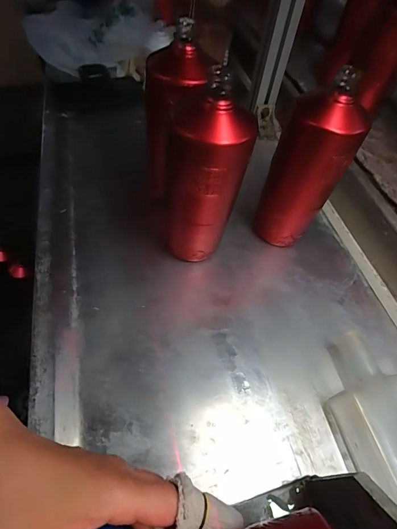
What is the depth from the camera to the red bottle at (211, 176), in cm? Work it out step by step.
Edge pixels: (230, 74), (169, 251)
True span across the line of sight ≈ 20.7 cm
Span in pixels = √((230 − 169)² + (251 − 74)²) = 187 px
Focal length ≈ 320 px
Distance from the camera = focal length × true span ÷ span in pixels = 320 × 20.7 ÷ 187 = 35.4 cm
